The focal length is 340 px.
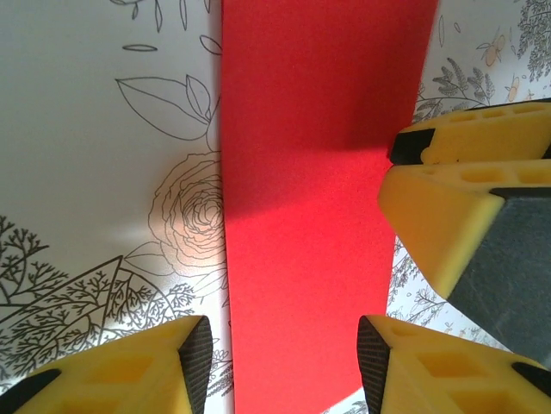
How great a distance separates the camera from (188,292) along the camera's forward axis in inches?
4.29

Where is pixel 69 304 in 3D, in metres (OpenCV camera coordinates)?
(-0.055, 0.026, 0.087)

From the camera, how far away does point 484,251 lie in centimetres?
8.7

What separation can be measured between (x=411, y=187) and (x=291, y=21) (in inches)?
2.48

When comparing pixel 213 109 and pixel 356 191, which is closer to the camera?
pixel 213 109

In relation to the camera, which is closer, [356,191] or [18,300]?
[18,300]

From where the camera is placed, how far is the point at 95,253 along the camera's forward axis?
8.8 cm

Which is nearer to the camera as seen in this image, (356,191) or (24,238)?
(24,238)

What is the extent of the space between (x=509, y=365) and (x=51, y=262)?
10.2cm

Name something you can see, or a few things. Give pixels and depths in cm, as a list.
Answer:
- red sheet [301,216]: 13.0 cm

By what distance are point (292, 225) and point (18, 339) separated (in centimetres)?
8.8

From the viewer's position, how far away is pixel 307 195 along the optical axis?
5.07 inches

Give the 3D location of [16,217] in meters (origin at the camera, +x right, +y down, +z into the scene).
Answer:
(-0.059, 0.002, 0.075)

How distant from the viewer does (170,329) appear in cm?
8.0

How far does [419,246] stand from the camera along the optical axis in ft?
0.334

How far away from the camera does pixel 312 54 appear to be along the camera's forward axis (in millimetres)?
110

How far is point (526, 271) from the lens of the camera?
8.5 centimetres
